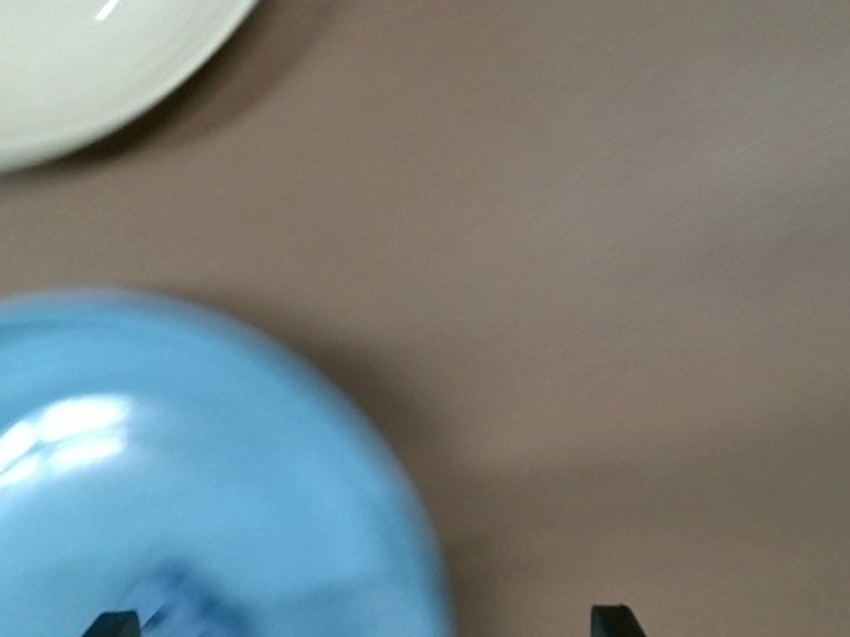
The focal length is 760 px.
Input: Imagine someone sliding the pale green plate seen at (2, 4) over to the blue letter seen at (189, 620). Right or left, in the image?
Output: right
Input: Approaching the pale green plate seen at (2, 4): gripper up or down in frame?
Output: up
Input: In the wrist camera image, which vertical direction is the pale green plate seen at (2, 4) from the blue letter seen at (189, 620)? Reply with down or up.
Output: up
